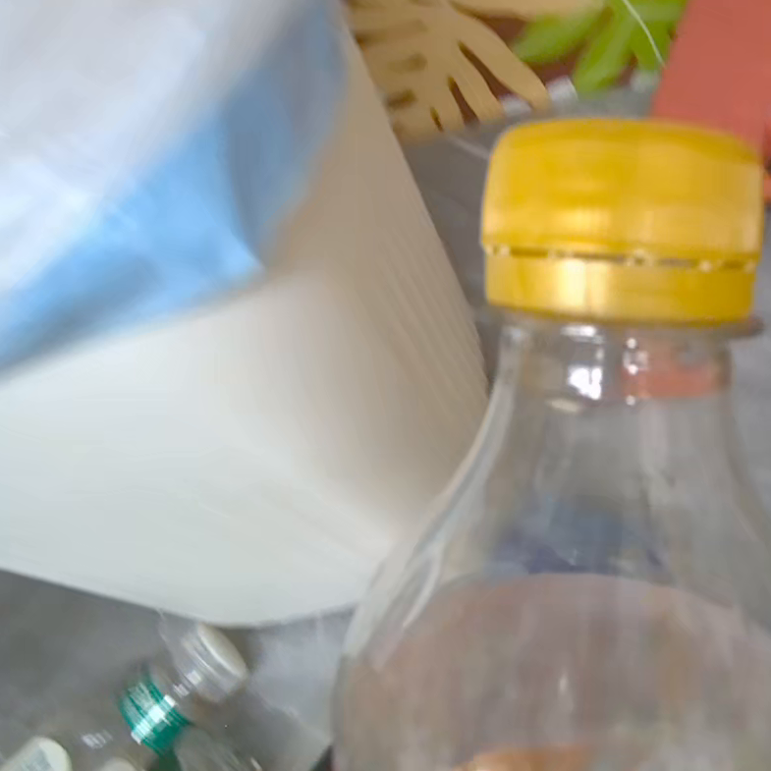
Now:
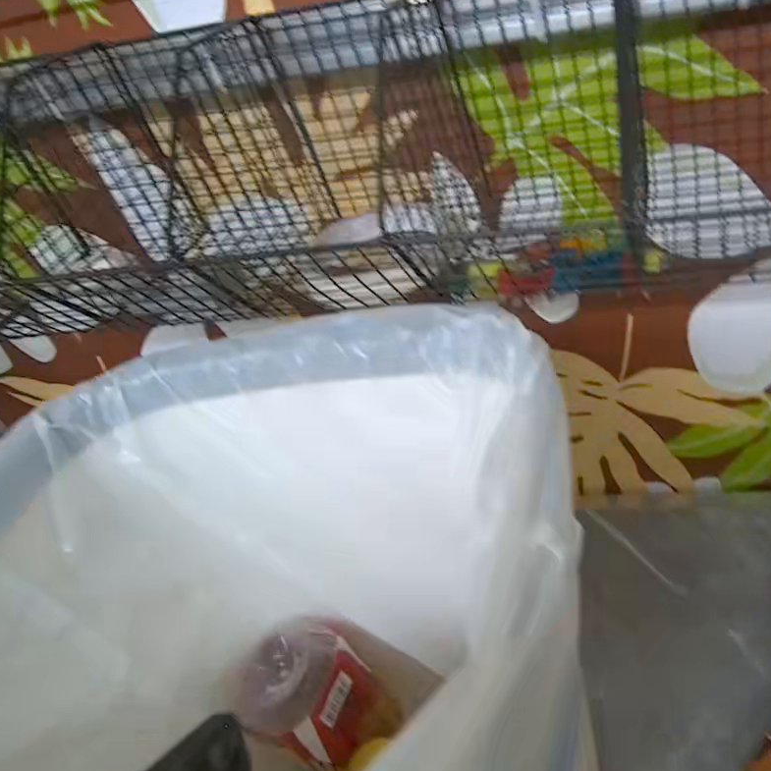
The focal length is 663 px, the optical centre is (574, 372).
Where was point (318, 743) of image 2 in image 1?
hidden
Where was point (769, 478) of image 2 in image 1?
[620, 69]
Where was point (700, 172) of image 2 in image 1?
out of view
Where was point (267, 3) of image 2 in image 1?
out of view
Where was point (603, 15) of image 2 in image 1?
out of view
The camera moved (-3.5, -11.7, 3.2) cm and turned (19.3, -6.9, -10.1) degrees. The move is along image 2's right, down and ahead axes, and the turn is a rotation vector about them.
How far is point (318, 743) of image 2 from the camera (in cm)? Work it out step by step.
Match in image 1: hidden, so can't triangulate
Depth ≈ 36.5 cm
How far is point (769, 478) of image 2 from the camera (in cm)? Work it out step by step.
Match in image 1: (620, 69)
Lens distortion: small, but non-square pixels can throw off triangulation
Depth ≈ 59.2 cm
